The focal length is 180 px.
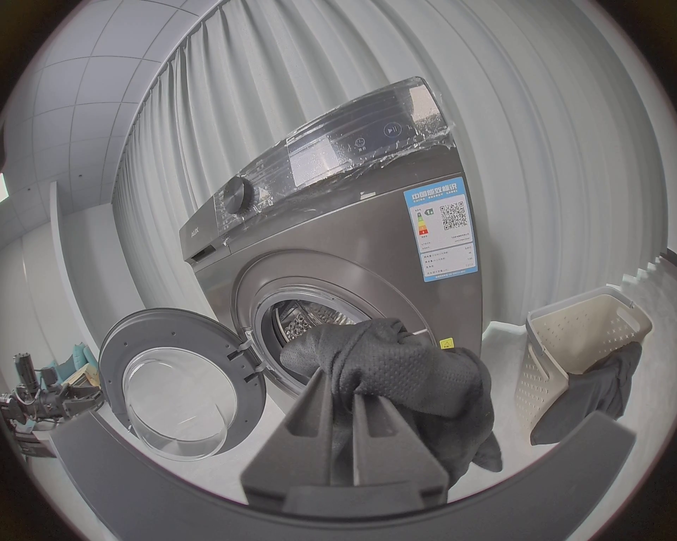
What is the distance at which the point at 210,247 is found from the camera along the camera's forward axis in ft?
1.14

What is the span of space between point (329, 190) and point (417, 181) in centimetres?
10.4

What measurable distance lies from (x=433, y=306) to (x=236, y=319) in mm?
442

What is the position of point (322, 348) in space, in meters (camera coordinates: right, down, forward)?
(-0.008, 0.036, 0.080)

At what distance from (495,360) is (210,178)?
1.80 metres

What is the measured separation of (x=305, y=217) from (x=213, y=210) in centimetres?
21.7

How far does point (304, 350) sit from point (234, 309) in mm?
397

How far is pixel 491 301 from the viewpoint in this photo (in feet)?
2.41

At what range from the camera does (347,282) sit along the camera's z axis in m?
0.27

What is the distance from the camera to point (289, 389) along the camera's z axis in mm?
473

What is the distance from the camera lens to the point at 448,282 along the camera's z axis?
209mm

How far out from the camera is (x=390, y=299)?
9.91 inches

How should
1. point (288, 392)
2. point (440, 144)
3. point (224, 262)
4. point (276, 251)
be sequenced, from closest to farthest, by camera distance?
1. point (440, 144)
2. point (276, 251)
3. point (224, 262)
4. point (288, 392)

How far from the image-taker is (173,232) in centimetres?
123.4

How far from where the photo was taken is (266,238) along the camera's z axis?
278 mm

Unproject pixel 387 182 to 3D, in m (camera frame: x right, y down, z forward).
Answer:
(0.054, -0.099, 0.192)

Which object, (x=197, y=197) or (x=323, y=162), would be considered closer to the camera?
(x=323, y=162)

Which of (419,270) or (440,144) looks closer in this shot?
(440,144)

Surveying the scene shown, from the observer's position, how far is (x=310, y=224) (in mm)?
243

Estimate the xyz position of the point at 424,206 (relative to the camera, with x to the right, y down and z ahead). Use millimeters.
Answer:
(95, -71, 189)

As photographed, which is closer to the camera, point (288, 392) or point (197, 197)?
point (288, 392)

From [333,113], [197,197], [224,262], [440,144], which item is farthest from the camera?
[197,197]

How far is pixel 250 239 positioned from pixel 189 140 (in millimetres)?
1367
